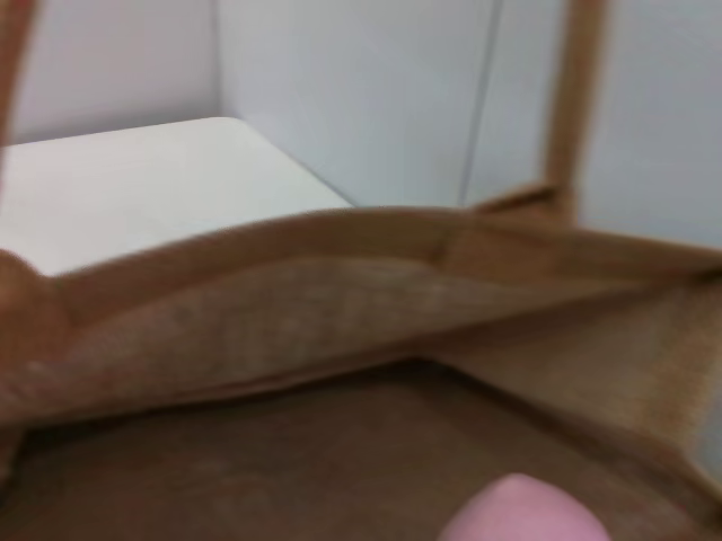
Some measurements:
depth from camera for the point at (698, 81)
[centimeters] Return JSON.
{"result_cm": 31.5}
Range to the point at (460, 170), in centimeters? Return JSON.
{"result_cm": 46.4}
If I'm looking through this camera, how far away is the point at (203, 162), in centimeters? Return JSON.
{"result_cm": 62.7}
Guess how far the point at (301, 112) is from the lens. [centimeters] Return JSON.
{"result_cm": 61.6}
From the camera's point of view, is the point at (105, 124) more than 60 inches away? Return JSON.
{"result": false}
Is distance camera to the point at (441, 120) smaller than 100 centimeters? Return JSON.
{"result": true}
